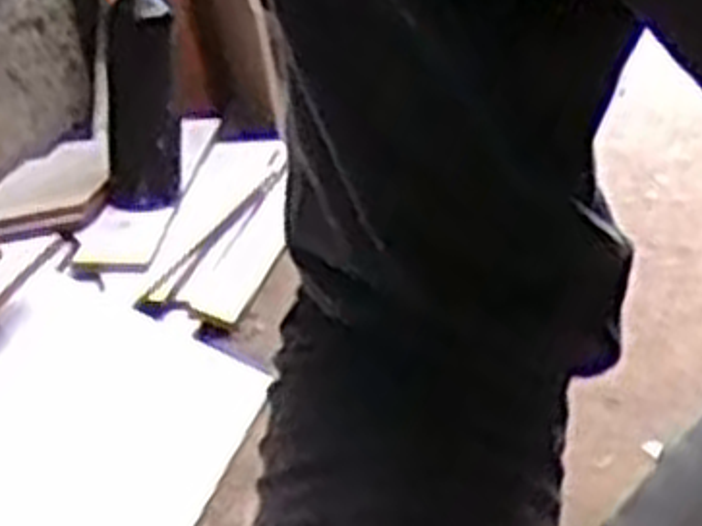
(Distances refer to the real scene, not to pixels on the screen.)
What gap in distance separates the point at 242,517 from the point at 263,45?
0.942 meters

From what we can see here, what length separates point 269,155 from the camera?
1756 millimetres

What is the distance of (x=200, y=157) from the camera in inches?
66.33

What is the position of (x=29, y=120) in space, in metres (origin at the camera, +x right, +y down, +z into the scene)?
(-0.376, -0.167, 1.740)

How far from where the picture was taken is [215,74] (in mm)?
2037

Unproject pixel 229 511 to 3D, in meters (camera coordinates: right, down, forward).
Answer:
(-0.084, 0.172, 1.032)

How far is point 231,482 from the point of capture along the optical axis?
3.471 ft

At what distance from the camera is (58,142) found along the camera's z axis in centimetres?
181.9

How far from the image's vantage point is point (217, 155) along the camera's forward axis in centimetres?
170.0

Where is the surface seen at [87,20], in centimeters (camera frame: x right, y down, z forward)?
(-33.6, -31.1, 190.4)

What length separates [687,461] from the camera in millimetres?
357

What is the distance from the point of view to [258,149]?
1.749 m

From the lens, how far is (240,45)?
1.905 m
